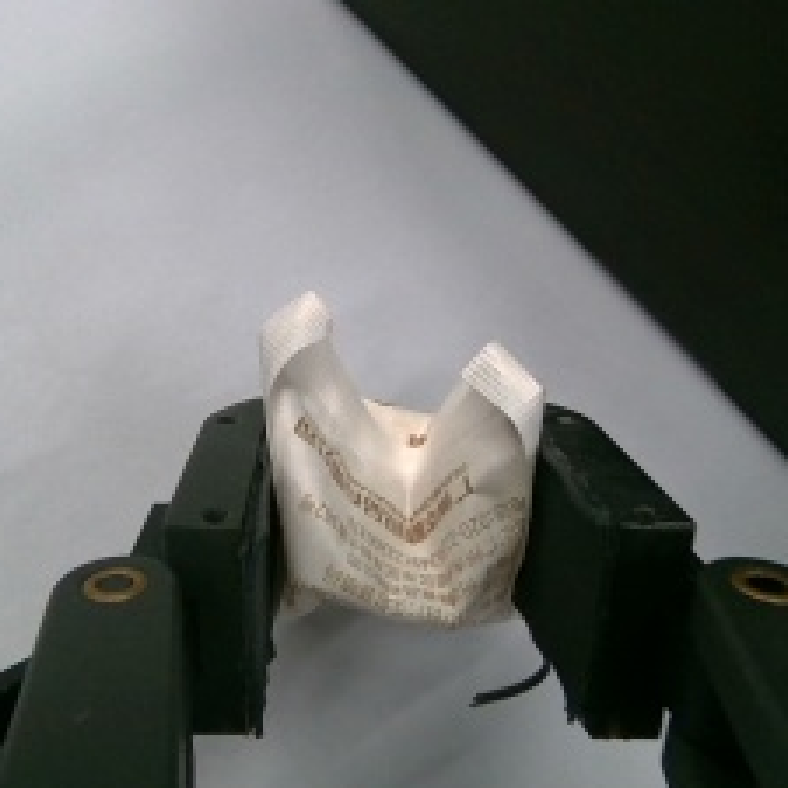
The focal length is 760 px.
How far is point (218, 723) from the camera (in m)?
0.075
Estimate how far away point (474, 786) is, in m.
0.112
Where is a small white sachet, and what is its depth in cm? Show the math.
Location: (394, 509)
Edge pixels: (273, 445), (530, 478)
Span in pixels = √((530 - 273)² + (478 - 445)²) = 259 px
Real span ≈ 2.9 cm
Distance = focal length · real span / span in pixels = 760 · 2.9 / 259 = 8.5 cm
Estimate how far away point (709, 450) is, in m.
0.126
